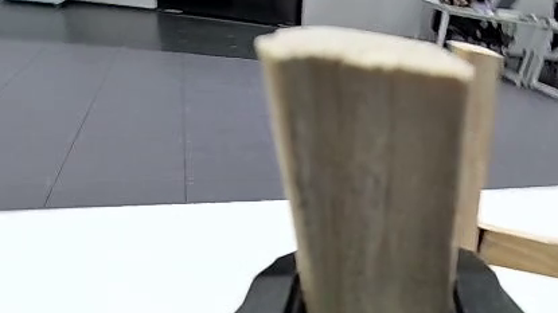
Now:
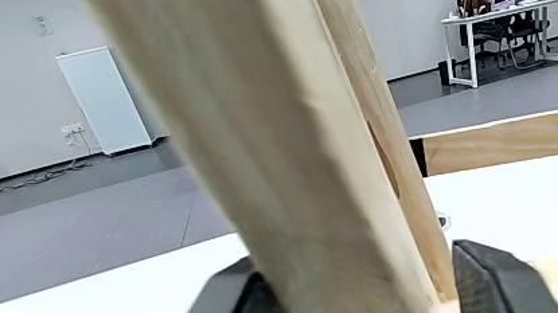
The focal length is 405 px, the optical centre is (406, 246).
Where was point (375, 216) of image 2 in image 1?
moved
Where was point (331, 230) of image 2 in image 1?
moved
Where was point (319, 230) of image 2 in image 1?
moved
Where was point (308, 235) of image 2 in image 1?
moved
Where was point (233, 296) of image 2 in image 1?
on the gripper
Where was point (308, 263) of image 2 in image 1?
moved
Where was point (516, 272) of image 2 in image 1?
on the gripper
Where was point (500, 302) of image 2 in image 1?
on the gripper
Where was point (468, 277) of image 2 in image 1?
on the gripper
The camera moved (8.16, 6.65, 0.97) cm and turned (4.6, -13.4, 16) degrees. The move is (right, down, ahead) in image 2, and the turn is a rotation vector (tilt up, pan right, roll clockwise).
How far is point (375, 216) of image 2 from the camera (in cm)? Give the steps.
Match in image 1: it moved, so can't triangulate
Estimated depth ≈ 6.9 cm
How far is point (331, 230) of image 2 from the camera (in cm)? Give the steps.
Match in image 1: it moved, so can't triangulate
Estimated depth ≈ 6.8 cm
